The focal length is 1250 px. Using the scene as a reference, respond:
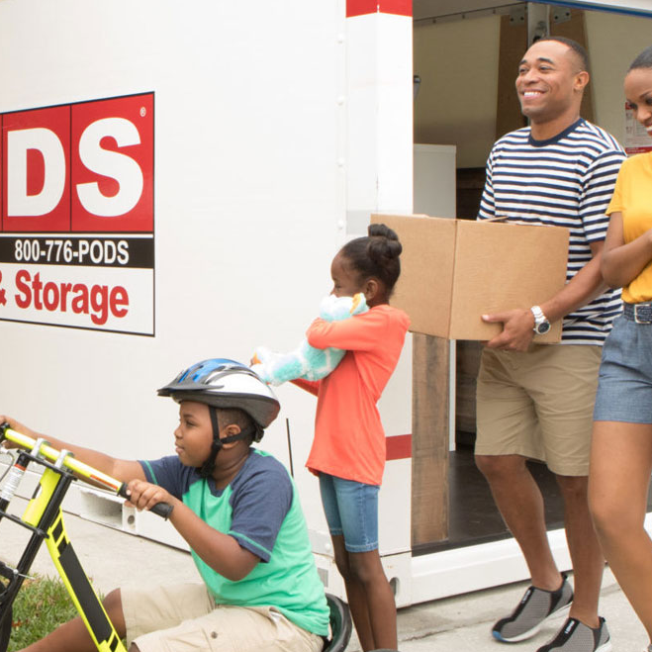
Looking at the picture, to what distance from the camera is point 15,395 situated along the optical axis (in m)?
6.29

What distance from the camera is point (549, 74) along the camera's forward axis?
3986mm

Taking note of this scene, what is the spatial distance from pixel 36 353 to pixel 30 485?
675 mm

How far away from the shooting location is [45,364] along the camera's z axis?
239 inches

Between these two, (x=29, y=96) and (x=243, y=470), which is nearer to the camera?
(x=243, y=470)

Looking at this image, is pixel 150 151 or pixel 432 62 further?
pixel 432 62

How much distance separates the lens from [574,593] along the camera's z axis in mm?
4141

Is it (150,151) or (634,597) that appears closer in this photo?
(634,597)

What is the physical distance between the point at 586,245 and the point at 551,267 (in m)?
0.21

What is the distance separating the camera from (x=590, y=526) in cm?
406

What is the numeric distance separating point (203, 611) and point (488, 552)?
171 cm

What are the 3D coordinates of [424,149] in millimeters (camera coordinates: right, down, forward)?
(531, -946, 6688)

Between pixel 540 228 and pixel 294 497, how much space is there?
126 centimetres

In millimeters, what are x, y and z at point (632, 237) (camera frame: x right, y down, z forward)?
(884, -254, 3592)

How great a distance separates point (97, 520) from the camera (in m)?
5.75

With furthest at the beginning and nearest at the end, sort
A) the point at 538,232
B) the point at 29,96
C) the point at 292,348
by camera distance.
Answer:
the point at 29,96 > the point at 292,348 > the point at 538,232

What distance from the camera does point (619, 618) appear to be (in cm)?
447

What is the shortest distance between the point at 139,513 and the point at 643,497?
255cm

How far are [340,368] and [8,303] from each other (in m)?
3.11

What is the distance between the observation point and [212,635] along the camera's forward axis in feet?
10.4

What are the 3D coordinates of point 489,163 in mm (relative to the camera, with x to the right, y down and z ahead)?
(570, -566, 4346)

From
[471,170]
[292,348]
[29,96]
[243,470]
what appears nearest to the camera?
[243,470]

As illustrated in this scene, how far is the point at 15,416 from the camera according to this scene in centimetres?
631
